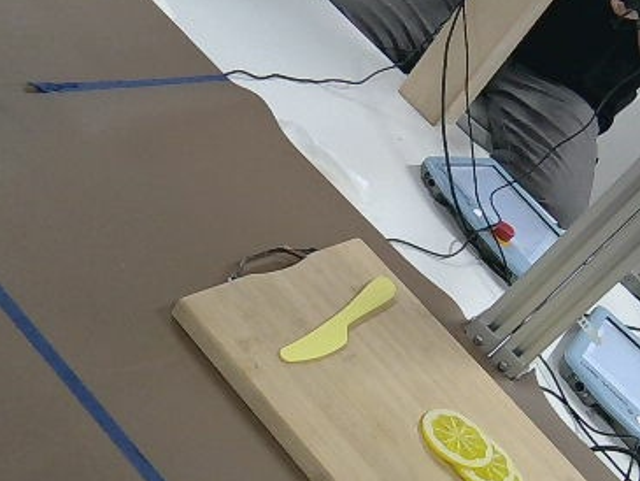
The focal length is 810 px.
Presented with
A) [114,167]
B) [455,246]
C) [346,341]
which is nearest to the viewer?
[346,341]

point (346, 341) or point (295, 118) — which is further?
point (295, 118)

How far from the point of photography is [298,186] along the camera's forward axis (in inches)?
31.01

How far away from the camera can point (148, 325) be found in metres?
0.549

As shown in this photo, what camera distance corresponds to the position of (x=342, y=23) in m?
1.515

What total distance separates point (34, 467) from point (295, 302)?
0.244 meters

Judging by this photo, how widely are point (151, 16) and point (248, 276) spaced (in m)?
0.391

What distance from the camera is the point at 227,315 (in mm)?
570

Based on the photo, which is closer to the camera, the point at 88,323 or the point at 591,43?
the point at 88,323

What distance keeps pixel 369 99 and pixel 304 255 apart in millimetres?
684

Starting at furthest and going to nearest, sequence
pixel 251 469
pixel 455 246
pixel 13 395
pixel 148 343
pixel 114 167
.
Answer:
pixel 455 246 → pixel 114 167 → pixel 148 343 → pixel 251 469 → pixel 13 395

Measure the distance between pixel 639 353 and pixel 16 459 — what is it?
938 millimetres

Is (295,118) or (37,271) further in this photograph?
(295,118)

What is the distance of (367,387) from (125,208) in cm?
22.8

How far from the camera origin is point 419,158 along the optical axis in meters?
1.271

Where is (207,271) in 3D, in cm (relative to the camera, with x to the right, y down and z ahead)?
(-8.5, 2.4, 62.4)

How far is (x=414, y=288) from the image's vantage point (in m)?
0.754

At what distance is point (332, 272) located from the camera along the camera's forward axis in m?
0.678

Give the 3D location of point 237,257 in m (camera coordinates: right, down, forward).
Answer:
(-0.066, 0.014, 0.657)

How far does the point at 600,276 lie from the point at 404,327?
0.559ft

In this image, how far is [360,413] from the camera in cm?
57.1

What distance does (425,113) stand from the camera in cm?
140.9

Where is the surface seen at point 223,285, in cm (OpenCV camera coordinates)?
(-7.0, 3.3, 59.2)
